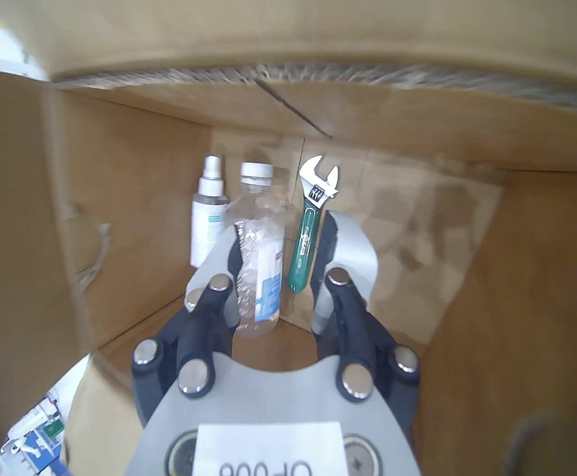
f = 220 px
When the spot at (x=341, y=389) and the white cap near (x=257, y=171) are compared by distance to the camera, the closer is the spot at (x=341, y=389).
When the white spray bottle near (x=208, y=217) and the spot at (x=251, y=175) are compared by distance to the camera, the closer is the spot at (x=251, y=175).
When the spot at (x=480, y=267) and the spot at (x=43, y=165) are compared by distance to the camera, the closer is the spot at (x=43, y=165).
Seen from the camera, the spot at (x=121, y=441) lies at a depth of 15.4 cm.
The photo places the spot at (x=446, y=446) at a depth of 12.5 cm.
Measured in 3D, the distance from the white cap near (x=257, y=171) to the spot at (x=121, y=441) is 24.8 cm.
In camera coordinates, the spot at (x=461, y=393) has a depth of 13.5 cm.
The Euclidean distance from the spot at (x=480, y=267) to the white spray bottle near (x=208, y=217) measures 25.7 cm.
